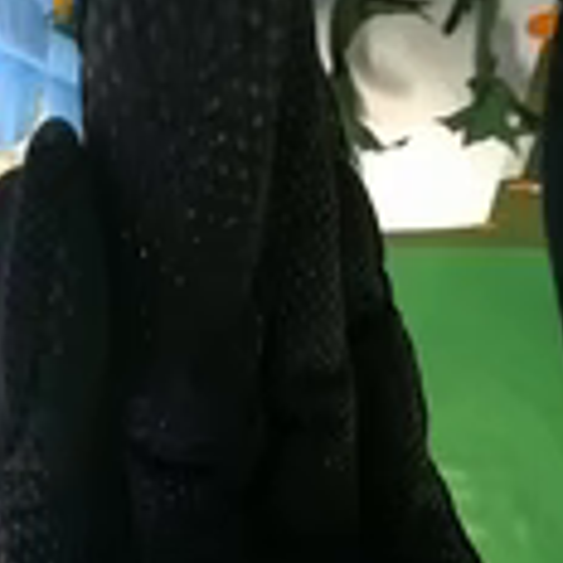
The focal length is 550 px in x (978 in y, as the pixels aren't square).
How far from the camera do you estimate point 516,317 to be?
115.2cm

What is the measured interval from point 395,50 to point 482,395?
109.5 cm

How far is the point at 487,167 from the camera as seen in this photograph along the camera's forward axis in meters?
0.226

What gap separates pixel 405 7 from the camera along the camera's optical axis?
133 millimetres

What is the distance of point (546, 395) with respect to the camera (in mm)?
1130

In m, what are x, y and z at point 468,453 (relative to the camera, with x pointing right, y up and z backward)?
(0.384, -0.201, -1.166)

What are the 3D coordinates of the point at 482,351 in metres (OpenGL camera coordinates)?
(0.414, -0.082, -1.167)

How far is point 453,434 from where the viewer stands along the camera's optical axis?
1.174 metres

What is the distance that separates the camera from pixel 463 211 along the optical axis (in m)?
0.280

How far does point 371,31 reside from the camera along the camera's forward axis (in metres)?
0.142

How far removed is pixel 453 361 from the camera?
1.182 metres

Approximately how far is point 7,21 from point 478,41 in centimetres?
11.6

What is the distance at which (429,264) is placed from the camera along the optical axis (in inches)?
47.48

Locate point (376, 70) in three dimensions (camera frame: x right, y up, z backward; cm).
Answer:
(2.7, 3.4, -15.8)
